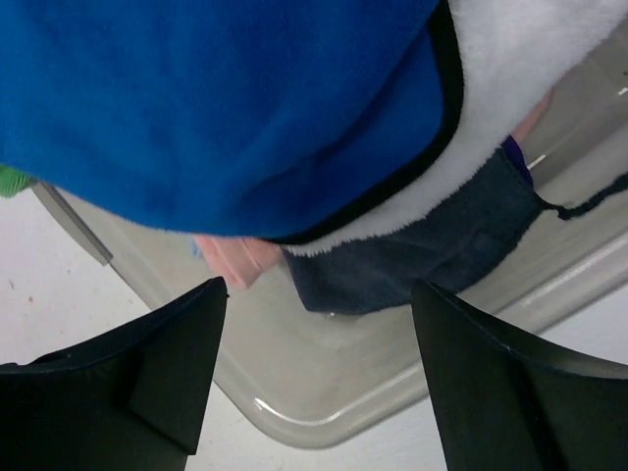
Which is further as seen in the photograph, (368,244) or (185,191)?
(368,244)

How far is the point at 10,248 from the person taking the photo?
0.388 metres

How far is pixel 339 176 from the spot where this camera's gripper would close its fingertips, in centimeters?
4.7

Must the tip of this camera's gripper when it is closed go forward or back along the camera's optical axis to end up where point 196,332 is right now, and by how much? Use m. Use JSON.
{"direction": "back", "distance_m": 0.034}

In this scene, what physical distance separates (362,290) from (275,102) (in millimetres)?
128

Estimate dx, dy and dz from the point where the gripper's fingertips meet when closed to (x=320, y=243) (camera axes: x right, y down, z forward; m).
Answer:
(0.001, -0.017, 0.025)

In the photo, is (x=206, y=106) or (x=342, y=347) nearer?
(x=206, y=106)

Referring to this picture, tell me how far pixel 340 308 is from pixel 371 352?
65 mm

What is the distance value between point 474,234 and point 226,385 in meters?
0.242

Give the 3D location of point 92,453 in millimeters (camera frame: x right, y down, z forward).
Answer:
(-41, 38, 68)

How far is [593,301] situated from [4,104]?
1.077 ft

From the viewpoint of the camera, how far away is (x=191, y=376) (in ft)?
0.363

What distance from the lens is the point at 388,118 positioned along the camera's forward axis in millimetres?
153

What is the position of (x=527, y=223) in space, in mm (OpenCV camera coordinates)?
(109, -10, 204)

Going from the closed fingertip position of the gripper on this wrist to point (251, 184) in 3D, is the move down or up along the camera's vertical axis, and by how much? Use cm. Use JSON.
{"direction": "up", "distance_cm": 4.0}

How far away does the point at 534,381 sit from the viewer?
0.065 metres

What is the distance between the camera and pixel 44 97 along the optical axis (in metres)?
0.164

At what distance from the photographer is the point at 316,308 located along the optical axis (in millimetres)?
247

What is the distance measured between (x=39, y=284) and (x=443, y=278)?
0.395 metres

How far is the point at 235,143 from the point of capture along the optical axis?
145mm

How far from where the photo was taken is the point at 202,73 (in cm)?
14.1

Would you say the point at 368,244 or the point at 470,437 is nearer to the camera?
the point at 470,437

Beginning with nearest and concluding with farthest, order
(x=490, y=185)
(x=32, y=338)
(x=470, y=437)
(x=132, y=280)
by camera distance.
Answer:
(x=470, y=437), (x=490, y=185), (x=132, y=280), (x=32, y=338)

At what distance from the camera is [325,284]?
0.766 ft

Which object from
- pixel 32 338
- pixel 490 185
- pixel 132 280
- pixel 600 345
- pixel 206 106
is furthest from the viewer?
pixel 32 338

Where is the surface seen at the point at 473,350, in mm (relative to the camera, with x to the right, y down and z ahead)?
(36, 26, 90)

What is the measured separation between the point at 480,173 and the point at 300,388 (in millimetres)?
213
